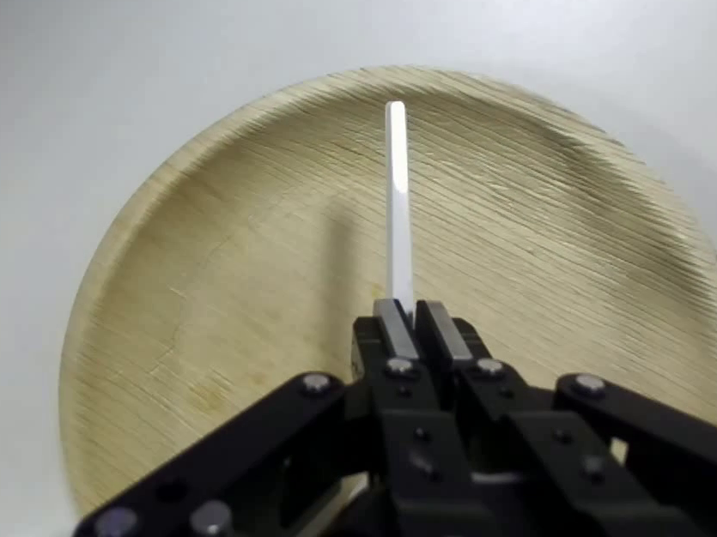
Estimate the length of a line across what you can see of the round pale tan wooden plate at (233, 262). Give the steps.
True size: about 22.3 cm
Opposite edges: (72, 310), (705, 236)
Apparent size = sqrt((705 - 72)^2 + (310 - 236)^2) = 637 px
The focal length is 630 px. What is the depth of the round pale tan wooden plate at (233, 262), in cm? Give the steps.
Distance = focal length * true size / apparent size = 630 * 22.3 / 637 = 22.1 cm
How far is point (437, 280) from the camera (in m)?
0.242
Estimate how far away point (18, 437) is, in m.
0.266
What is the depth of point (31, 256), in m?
0.264
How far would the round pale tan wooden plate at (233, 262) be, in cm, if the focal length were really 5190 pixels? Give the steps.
Distance = focal length * true size / apparent size = 5190 * 22.3 / 637 = 181.7 cm
